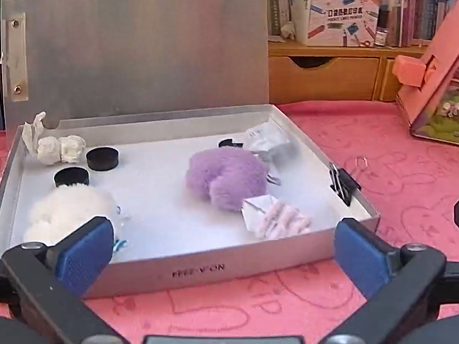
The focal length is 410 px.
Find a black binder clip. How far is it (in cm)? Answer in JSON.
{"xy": [344, 182], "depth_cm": 34.9}
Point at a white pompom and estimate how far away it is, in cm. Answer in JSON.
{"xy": [72, 212], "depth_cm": 27.4}
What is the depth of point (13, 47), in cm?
40.7
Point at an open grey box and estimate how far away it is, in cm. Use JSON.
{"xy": [204, 269], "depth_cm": 26.8}
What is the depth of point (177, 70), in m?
0.475
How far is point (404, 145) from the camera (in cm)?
49.8
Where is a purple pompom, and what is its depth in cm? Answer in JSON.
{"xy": [226, 171], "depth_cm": 35.9}
